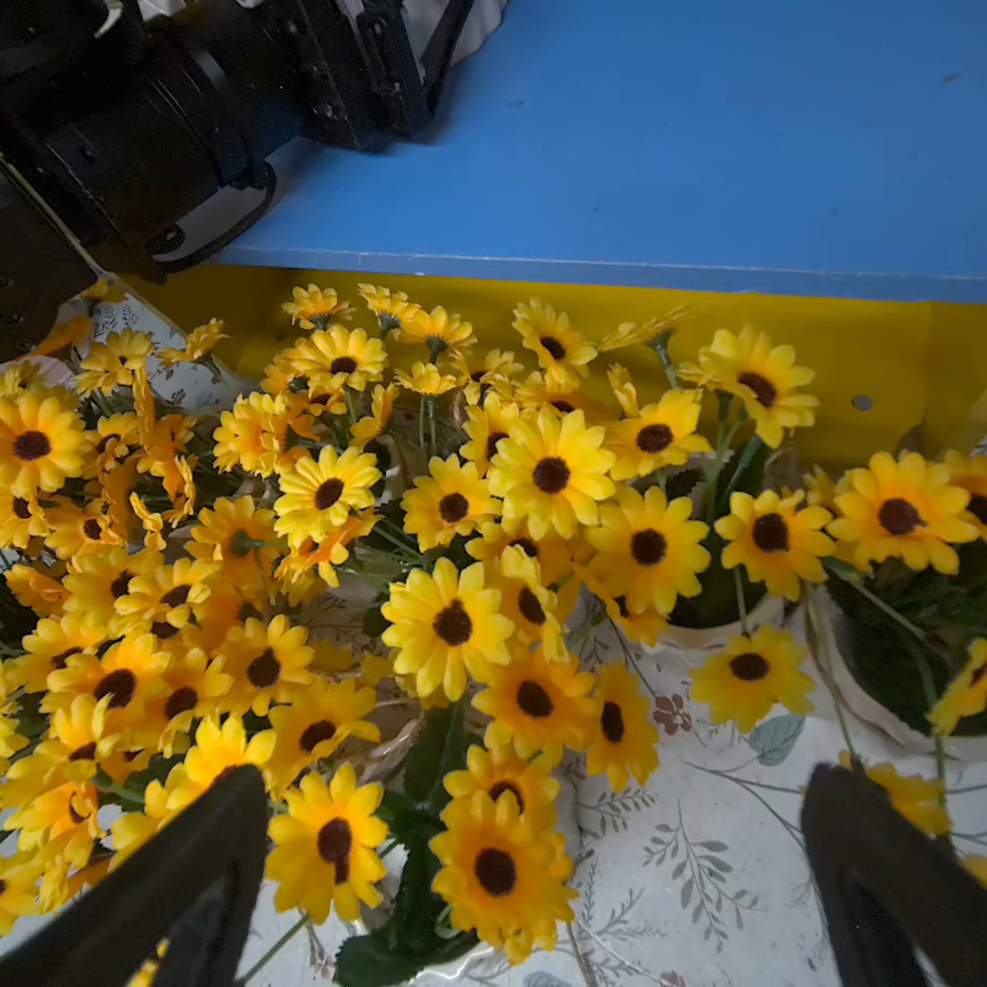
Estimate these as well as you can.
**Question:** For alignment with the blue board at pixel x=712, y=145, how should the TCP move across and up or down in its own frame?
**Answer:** Right 6.9 cm, then up 10.3 cm

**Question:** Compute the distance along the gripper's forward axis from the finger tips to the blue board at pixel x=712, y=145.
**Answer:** 20.6 cm

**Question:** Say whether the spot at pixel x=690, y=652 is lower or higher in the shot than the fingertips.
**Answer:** Higher

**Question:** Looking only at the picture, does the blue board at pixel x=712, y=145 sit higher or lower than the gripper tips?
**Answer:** Higher

